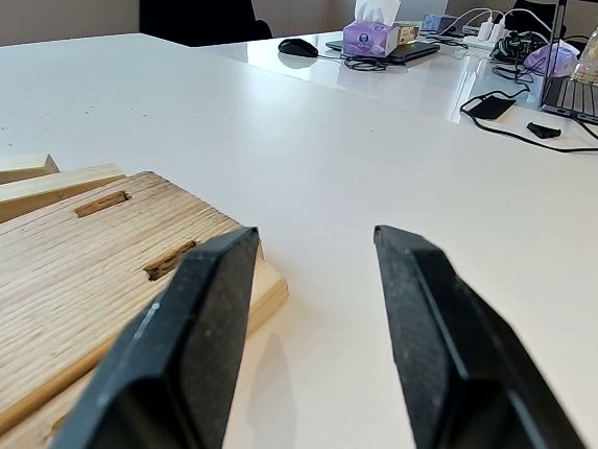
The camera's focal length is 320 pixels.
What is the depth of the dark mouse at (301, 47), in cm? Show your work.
Actual size ≈ 9.3 cm
Opposite edges: (280, 44), (317, 50)
Size in the image = √((317 − 280)² + (50 − 44)²) = 37 px
Distance from the camera = focal length × actual size / size in the image = 320 × 9.3 / 37 = 80.4 cm
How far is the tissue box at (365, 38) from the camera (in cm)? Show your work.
Actual size ≈ 13.1 cm
Opposite edges: (344, 38), (397, 40)
Size in the image = √((397 − 344)² + (40 − 38)²) = 53 px
Distance from the camera = focal length × actual size / size in the image = 320 × 13.1 / 53 = 79.1 cm
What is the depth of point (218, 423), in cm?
6.9
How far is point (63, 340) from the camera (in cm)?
12.7
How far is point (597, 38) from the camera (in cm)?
70.4
